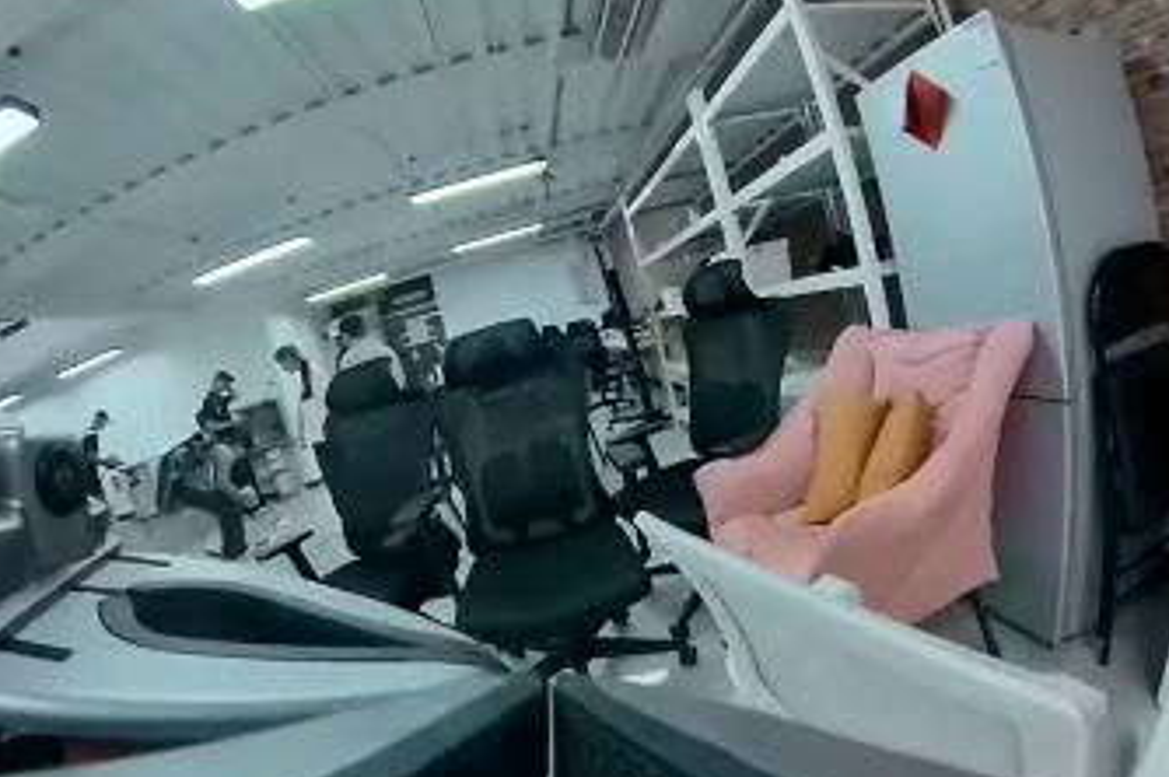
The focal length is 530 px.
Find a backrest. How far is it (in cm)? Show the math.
Pixel: (512, 407)
Opposite edges: (450, 449), (586, 415)
Span in pixels = √((586 - 450)² + (449 - 415)²) = 140 px
True span ≈ 44.0 cm
Distance = focal length · true span / span in pixels = 530 · 44.0 / 140 = 166.6 cm
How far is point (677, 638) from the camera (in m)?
1.511
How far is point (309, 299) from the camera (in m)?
4.631
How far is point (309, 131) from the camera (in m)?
3.190
